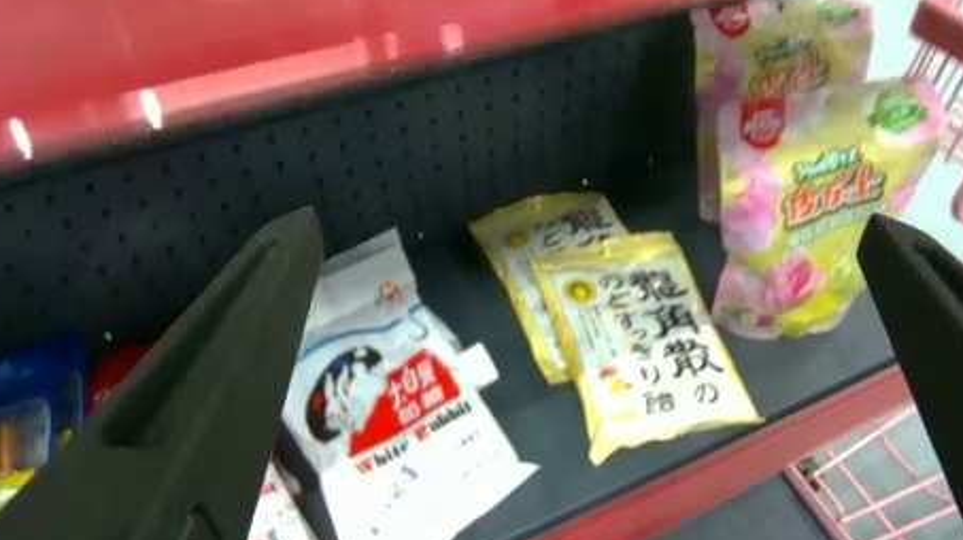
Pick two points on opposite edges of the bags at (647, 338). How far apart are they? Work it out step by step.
Actual size ≈ 12.3 cm
Opposite edges: (568, 363), (711, 319)
Apparent size = √((711 − 568)² + (363 − 319)²) = 150 px
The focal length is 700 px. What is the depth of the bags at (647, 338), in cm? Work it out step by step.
Distance from the camera = focal length × actual size ÷ apparent size = 700 × 12.3 ÷ 150 = 57.4 cm
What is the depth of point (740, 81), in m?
0.595
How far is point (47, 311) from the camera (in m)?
0.514
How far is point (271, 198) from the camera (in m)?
0.539
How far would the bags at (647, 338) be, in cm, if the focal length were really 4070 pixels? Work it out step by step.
Distance from the camera = focal length × actual size ÷ apparent size = 4070 × 12.3 ÷ 150 = 333.7 cm
